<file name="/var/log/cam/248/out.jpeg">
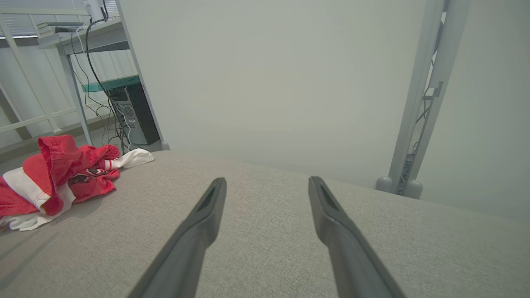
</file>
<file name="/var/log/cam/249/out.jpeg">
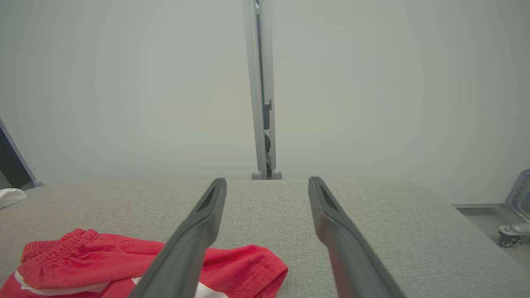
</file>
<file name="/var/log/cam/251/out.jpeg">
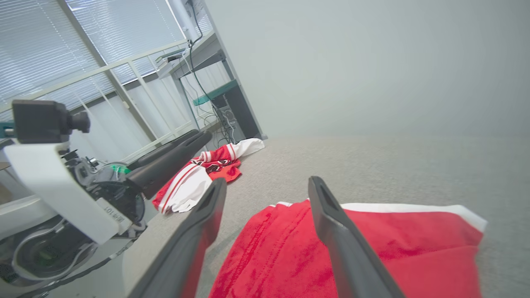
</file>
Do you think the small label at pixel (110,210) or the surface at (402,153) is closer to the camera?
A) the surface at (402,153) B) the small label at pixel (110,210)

B)

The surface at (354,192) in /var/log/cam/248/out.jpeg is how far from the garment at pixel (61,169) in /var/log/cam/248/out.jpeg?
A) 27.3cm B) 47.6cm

B)

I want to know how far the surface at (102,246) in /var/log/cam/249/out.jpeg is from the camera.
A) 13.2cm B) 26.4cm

B)

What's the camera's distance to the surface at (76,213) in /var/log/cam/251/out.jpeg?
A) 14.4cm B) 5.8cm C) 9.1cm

A)

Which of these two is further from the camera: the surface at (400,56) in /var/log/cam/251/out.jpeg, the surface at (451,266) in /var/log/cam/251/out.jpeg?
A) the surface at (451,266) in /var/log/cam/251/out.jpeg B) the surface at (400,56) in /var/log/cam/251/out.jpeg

B)

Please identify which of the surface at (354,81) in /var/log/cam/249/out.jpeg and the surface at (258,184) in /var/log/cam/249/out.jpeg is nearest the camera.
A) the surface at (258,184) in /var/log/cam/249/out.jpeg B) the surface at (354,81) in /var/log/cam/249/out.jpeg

A)

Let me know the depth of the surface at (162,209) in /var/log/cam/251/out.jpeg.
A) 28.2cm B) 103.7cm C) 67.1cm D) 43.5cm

D)

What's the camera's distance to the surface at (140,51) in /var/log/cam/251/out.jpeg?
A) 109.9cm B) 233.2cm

B)

